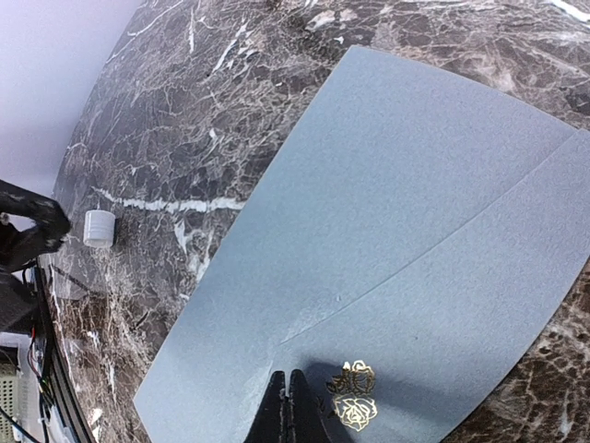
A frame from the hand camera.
[request] Is the surface at (243, 212) less than 20 cm away from where the picture was taken?
[reply] yes
[request] Is the surface at (110, 225) less than 30 cm away from where the picture was taken?
[reply] yes
[request] Is the surface at (200, 206) less than 30 cm away from where the picture was taken?
[reply] yes
[request] Is the surface at (471, 222) less than 20 cm away from where the picture was taken?
[reply] yes
[request] Is the surface at (64, 208) less than 20 cm away from where the picture was taken?
[reply] no
[request] Is the surface at (389, 386) less than 3 cm away from where the picture was taken?
[reply] no
